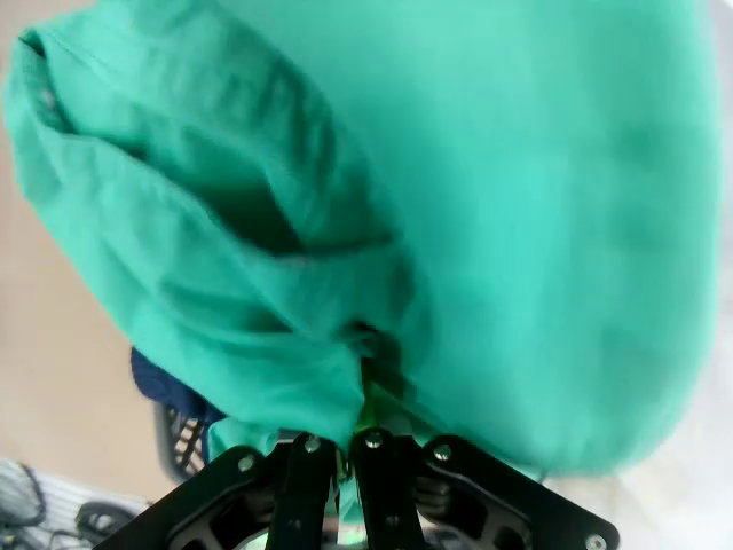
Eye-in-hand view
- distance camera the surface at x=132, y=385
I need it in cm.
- Around 32.4 centimeters.
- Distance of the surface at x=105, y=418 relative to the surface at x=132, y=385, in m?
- Estimated: 0.060 meters.
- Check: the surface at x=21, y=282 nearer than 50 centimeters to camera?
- yes
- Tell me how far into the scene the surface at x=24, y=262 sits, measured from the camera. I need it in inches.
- That's 10.9 inches.
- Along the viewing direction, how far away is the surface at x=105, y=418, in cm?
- Looks like 33.4 centimeters.
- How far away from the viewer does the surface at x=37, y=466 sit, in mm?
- That's 349 millimeters.
